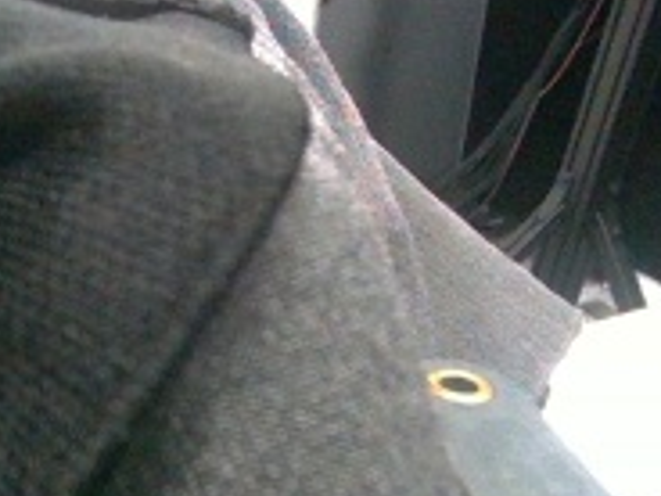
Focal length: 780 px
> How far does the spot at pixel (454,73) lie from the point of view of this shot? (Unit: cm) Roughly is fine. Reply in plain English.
It's about 192 cm away.
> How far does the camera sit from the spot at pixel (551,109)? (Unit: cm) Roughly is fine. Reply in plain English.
Maybe 178 cm.
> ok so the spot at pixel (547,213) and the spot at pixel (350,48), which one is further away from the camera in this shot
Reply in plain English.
The more distant is the spot at pixel (350,48).
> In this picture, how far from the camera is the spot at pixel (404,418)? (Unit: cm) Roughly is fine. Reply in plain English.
The camera is 6 cm from the spot at pixel (404,418).
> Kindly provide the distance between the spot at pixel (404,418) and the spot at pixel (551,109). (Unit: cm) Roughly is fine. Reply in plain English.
They're about 180 cm apart.
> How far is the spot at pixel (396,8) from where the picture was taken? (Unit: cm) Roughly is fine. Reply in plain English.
I'd say 199 cm.
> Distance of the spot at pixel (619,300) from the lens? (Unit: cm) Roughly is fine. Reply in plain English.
The spot at pixel (619,300) sits about 169 cm away.
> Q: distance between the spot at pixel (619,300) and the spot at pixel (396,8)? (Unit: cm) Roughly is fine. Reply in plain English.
Close to 85 cm.
